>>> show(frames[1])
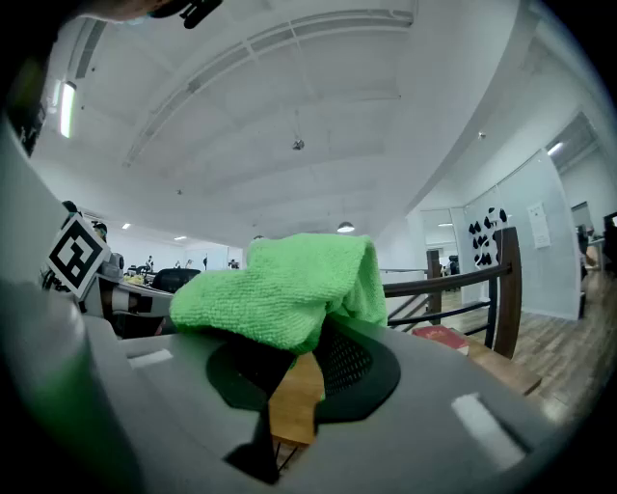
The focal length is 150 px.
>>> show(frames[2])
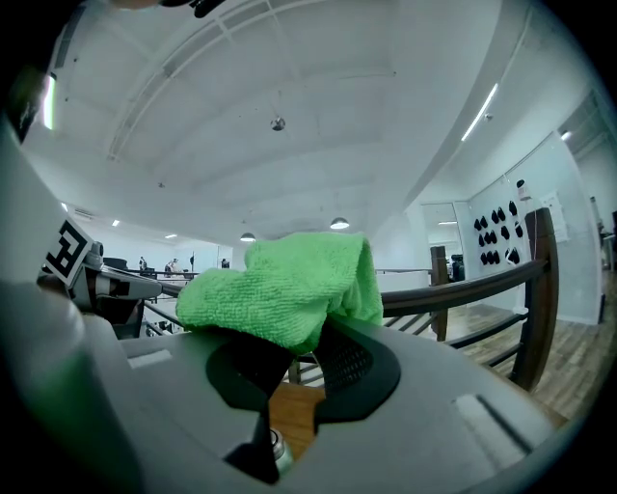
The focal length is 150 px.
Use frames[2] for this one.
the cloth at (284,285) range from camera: 0.05 meters.
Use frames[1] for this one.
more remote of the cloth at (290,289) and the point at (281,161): The point at (281,161).
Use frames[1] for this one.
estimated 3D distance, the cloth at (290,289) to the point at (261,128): 3.09 meters.
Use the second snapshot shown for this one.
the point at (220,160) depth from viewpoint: 2.72 meters.
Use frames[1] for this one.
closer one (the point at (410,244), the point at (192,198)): The point at (410,244).
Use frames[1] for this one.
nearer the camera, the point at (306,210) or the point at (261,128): The point at (261,128).
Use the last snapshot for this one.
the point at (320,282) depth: 0.06 meters.
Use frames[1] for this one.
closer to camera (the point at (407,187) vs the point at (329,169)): The point at (407,187).
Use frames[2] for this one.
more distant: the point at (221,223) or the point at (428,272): The point at (221,223).
